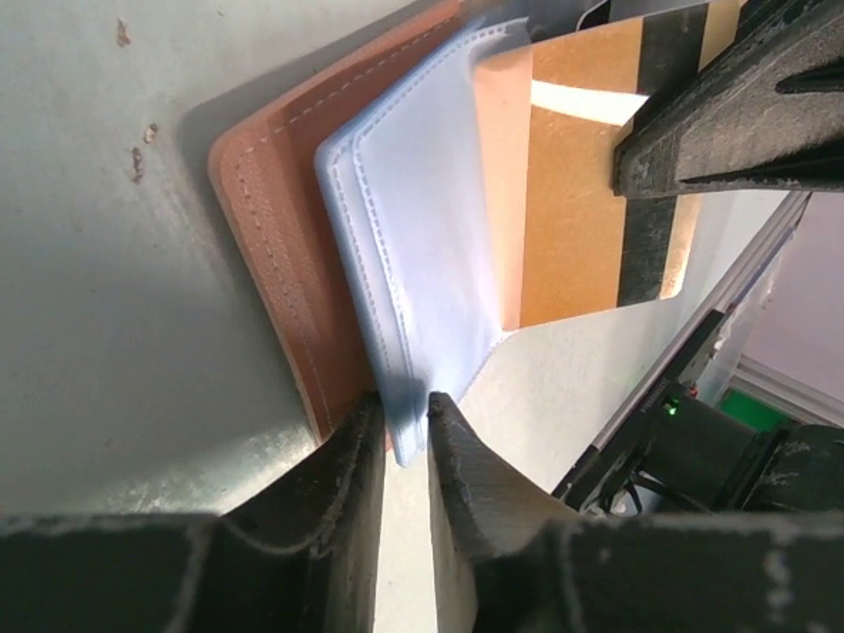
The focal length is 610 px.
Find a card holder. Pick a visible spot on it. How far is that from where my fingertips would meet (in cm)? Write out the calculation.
Where the fingertips would meet: at (403, 402), depth ≈ 14.9 cm
Card holder: at (400, 160), depth ≈ 11.4 cm
Forward = object depth − fingertip depth = 11.4 − 14.9 = -3.5 cm
Right of the fingertips ≈ 0.0 cm
Down from the fingertips ≈ -4.9 cm
Distance = √(forward² + right² + down²) = √((-3.5)² + 0.0² + (-4.9)²) = 6.0 cm
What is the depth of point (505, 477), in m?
0.091
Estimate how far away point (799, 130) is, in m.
0.129
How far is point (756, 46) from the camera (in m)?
0.119
